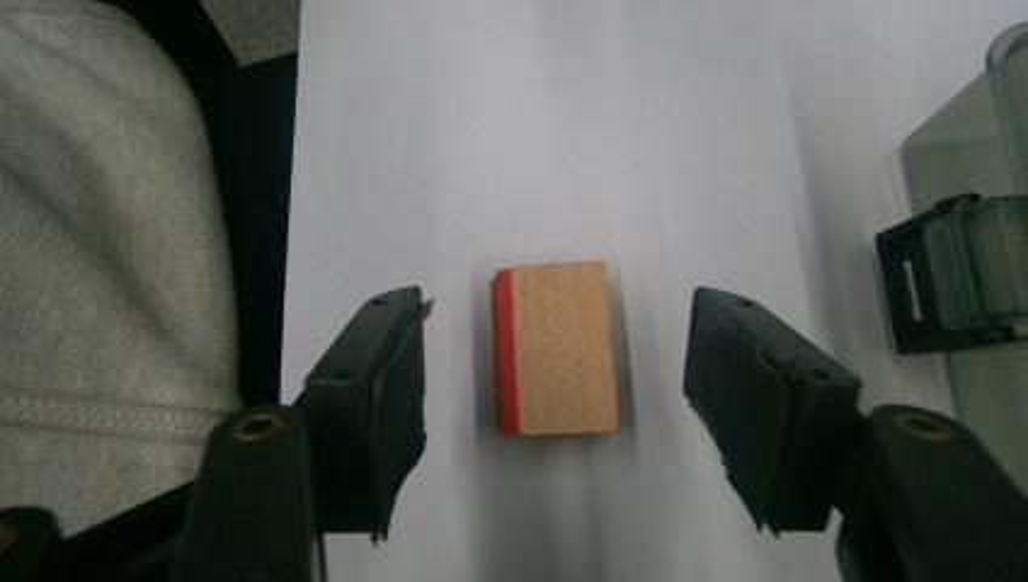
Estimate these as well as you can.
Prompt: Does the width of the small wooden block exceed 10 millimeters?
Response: Yes

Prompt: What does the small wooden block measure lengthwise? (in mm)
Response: The physical length of the small wooden block comes to roughly 34 millimeters.

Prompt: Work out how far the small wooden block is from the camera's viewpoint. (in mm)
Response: In camera coordinates, the small wooden block has a depth of 108 millimeters.

